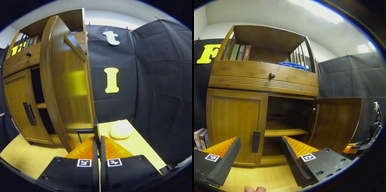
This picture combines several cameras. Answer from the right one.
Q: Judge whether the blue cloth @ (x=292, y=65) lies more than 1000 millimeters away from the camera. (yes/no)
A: no
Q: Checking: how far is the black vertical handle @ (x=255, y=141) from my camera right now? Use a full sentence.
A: The photo places the black vertical handle @ (x=255, y=141) at a depth of 304 millimeters.
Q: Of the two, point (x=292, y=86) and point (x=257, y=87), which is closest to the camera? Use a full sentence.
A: Comparing point (x=292, y=86) with point (x=257, y=87), the nearer to the camera is point (x=257, y=87).
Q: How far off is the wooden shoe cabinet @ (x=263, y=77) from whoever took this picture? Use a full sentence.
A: The wooden shoe cabinet @ (x=263, y=77) sits 362 millimeters from the camera.
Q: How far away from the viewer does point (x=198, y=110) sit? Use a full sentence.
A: Relative to the camera, point (x=198, y=110) sits at a depth of 462 millimeters.
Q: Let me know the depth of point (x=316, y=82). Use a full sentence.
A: From the lens, point (x=316, y=82) is about 491 millimeters away.
